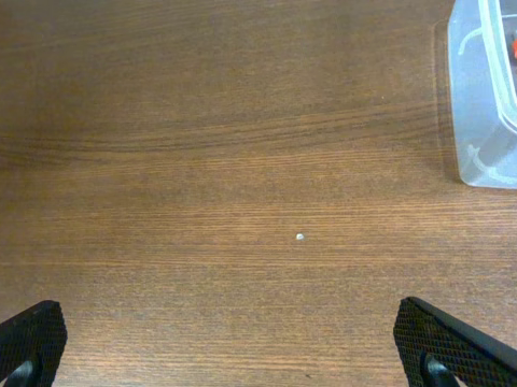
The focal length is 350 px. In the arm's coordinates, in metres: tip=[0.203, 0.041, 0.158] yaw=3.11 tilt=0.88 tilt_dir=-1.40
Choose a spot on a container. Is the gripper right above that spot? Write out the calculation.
Container: at (515, 145)
Where the gripper would land: (285, 333)
Gap right in the picture ~ 0.134 m
Gap up in the picture ~ 0.092 m
Picture right, in the arm's axes = (cos(yaw), sin(yaw)) = (cos(3.11), sin(3.11)) = (-1.000, 0.032)
Picture up, in the arm's axes = (-sin(yaw), cos(yaw)) = (-0.032, -1.000)
Move = gap right * picture right + gap up * picture up = 0.134 * (-1.000, 0.032) + 0.092 * (-0.032, -1.000) = (-0.137, -0.088) m
Goal = tip + move = (0.203, 0.041) + (-0.137, -0.088) = (0.066, -0.047) m
Distance to move = sqrt((-0.137)**2 + (-0.088)**2) = 0.163 m
Lined up (within 0.02 m)? 0.163 >= 0.02, so no
